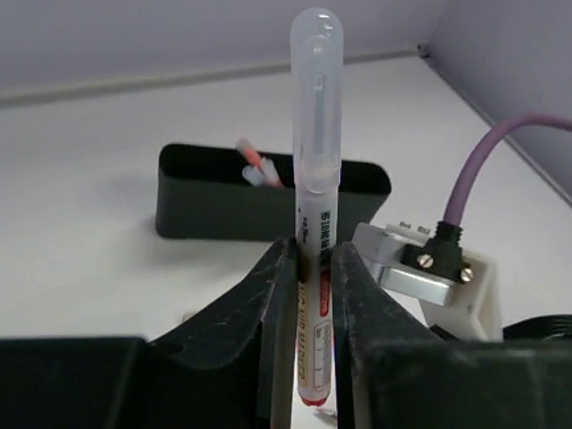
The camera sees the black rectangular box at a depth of 49cm.
